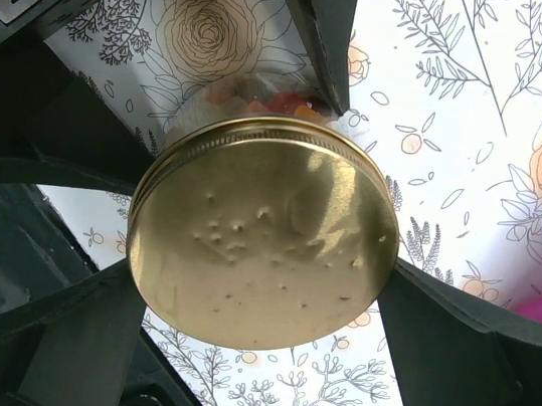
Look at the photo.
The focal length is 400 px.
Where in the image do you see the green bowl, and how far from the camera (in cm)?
not in frame

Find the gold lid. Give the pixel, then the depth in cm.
(263, 230), 11.3 centimeters

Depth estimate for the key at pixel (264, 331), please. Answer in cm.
key not visible

